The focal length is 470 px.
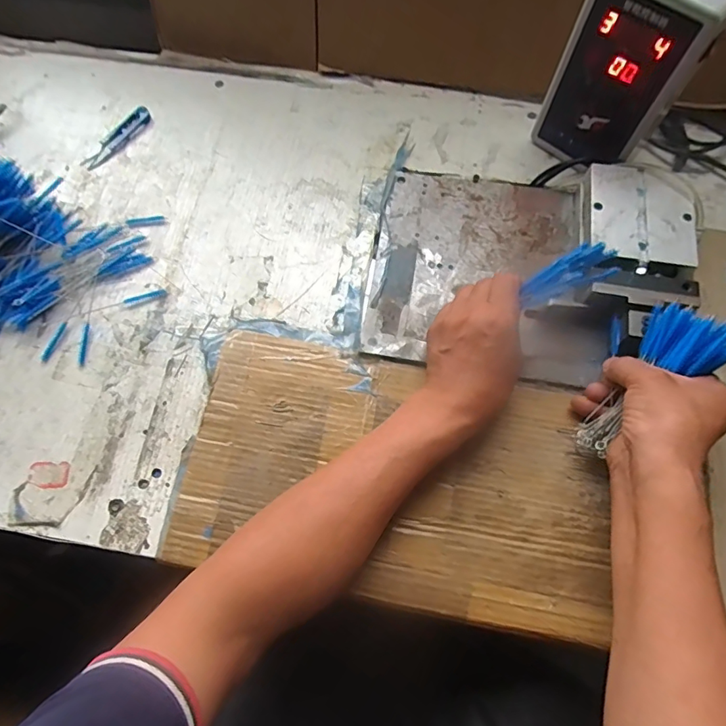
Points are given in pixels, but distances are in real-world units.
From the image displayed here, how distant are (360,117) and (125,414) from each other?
44.1cm

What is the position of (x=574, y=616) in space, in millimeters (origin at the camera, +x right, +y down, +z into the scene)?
(170, 204, 375)

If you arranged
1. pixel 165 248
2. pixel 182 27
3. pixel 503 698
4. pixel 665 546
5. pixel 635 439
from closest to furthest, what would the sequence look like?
pixel 665 546 < pixel 635 439 < pixel 503 698 < pixel 165 248 < pixel 182 27

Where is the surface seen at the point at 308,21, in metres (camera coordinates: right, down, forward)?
(-0.067, -0.415, 0.583)

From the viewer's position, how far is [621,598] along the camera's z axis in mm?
316

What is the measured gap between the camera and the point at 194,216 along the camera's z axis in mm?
527

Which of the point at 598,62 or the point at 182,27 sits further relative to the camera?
the point at 182,27

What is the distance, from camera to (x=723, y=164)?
56.7 centimetres

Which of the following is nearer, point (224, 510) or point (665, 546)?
point (665, 546)

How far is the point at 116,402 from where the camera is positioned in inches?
17.25

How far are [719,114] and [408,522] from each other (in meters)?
0.591

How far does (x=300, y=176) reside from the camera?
555 mm

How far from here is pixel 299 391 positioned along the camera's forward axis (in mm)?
444

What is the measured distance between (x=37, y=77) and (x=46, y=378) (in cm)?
42.4

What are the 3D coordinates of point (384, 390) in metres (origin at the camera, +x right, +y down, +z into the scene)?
(0.020, 0.027, 0.444)

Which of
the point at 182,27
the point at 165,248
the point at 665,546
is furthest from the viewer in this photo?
the point at 182,27

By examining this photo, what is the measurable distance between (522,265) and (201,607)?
1.398 feet

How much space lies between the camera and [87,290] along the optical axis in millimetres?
478

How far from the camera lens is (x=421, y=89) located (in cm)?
61.4

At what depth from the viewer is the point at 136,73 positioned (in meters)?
0.618

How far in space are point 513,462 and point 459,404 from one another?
89 mm

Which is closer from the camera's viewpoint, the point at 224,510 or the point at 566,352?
the point at 224,510

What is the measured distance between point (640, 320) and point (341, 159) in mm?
364
